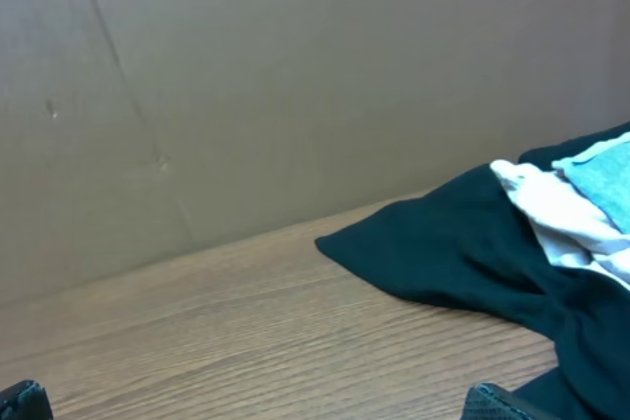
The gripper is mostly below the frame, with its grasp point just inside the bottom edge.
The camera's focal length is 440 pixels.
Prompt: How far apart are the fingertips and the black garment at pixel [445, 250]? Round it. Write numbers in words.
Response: forty centimetres

